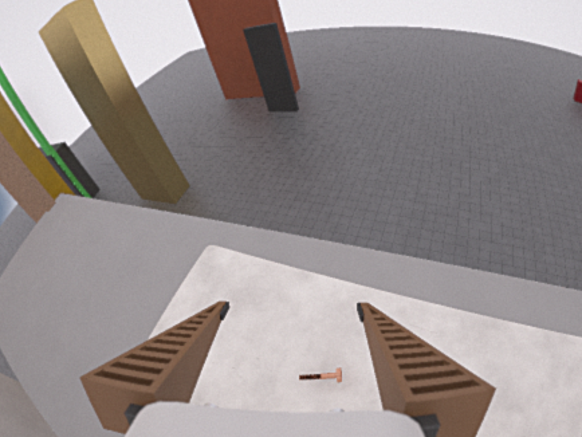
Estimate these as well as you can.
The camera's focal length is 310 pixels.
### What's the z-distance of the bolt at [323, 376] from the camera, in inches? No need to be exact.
14

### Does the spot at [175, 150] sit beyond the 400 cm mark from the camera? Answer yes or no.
No.

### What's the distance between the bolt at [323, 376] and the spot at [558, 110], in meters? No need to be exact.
2.67

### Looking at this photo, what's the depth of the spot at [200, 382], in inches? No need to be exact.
15

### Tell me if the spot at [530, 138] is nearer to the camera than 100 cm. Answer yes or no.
No.

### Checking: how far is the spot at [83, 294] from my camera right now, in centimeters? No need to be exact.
57

